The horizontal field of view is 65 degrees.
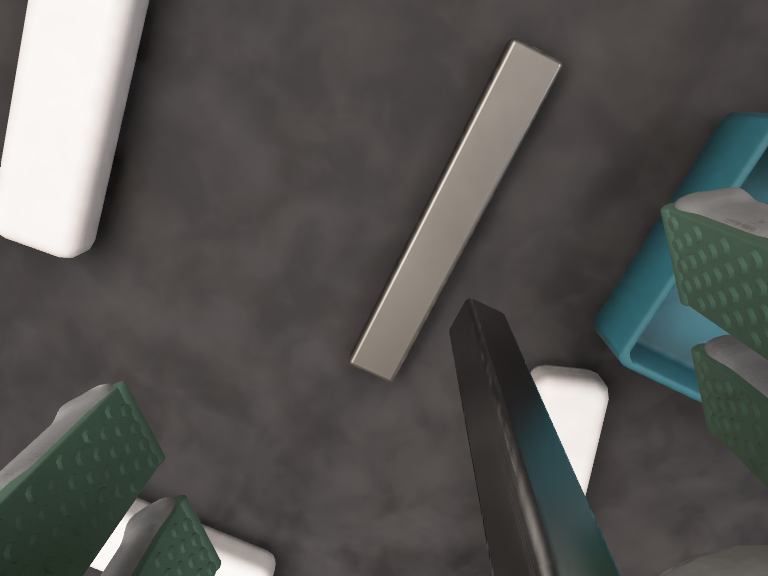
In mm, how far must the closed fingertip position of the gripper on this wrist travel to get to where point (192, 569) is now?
60

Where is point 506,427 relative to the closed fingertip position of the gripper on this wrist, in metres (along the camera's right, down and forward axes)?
(0.017, 0.002, -0.013)

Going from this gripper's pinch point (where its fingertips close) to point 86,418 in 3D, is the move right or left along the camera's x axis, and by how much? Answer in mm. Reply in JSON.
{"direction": "left", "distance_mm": 63}

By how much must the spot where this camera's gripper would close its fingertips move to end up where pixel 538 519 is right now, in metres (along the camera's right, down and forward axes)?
(0.016, 0.010, -0.038)

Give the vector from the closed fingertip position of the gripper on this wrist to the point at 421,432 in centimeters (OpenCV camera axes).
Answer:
(1.7, 6.8, 25.7)

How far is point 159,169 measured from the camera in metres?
0.338

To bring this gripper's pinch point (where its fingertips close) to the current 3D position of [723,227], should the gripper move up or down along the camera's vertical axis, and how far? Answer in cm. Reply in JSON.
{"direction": "up", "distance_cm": 3.4}

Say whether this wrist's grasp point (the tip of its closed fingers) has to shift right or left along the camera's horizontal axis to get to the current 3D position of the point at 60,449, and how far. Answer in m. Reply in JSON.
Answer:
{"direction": "left", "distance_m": 0.063}

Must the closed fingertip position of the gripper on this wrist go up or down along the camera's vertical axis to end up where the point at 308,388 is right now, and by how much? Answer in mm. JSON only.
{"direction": "down", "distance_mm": 39}

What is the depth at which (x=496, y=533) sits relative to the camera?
0.097 metres

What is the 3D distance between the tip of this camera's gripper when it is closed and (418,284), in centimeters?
21.3

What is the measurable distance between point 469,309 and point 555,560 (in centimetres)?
10.0

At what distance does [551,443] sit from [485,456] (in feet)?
0.042

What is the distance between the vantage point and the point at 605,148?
32.5 cm

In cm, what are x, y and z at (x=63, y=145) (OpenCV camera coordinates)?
(-16.4, -7.3, 30.6)

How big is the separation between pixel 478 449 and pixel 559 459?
0.017 meters

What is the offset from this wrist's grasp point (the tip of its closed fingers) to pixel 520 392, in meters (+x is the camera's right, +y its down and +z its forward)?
(0.023, -0.002, 0.005)

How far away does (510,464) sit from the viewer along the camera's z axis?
10.4 cm

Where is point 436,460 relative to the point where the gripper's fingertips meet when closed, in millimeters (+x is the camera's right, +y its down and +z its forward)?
(27, 88, 263)

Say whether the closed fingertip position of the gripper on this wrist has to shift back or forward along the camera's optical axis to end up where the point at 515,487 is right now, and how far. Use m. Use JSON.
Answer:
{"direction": "back", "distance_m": 0.029}
